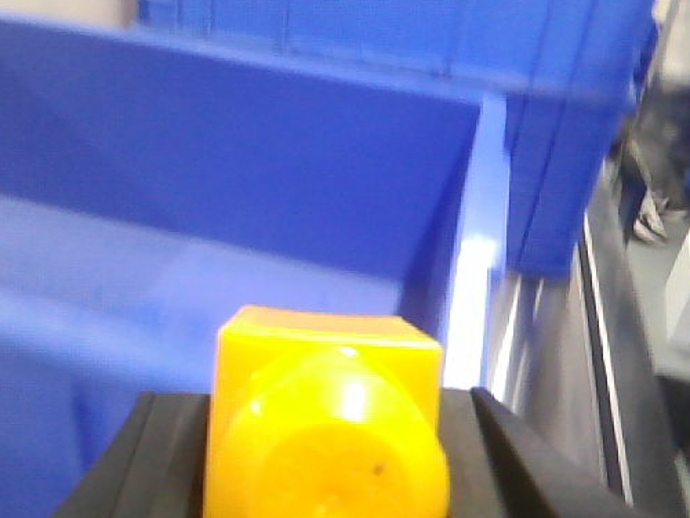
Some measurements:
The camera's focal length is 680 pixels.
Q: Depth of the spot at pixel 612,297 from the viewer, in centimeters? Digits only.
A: 58.1
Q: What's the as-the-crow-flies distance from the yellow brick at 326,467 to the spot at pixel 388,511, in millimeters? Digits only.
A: 9
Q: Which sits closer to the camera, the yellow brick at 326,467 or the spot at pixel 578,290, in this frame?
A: yellow brick at 326,467
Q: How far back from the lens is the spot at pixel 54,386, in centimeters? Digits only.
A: 25.3
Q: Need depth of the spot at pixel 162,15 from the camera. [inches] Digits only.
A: 22.6
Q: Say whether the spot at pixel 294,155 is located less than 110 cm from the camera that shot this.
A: Yes
